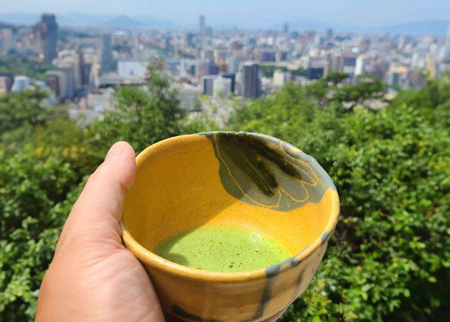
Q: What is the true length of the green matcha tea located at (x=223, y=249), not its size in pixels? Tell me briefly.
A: I'd put the green matcha tea located at (x=223, y=249) at 3.5 inches.
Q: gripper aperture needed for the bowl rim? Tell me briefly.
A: About 4.2 inches.
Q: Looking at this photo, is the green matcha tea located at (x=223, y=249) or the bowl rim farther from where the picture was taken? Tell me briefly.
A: the green matcha tea
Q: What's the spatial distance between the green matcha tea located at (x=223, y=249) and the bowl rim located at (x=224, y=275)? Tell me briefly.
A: Looks like 3.4 inches.
